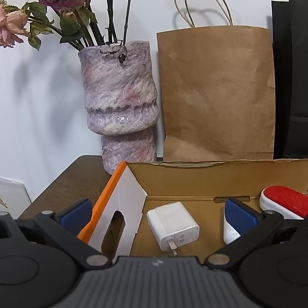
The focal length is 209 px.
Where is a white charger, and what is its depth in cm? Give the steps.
Position in the image: (173, 226)
Edges: (153, 234), (192, 216)
Apparent span = √((192 - 153)² + (234 - 216)²) = 43 px
Actual span ≈ 5.1 cm
Depth = focal length × actual span / apparent span = 209 × 5.1 / 43 = 24.8 cm
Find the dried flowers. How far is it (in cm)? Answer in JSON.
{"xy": [49, 4], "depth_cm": 19.5}
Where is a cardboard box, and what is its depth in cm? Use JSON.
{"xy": [227, 170], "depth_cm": 28.8}
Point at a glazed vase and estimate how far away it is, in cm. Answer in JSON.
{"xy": [119, 118], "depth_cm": 32.1}
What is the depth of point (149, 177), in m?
0.306
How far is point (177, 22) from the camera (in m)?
0.349
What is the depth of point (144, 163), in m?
0.297
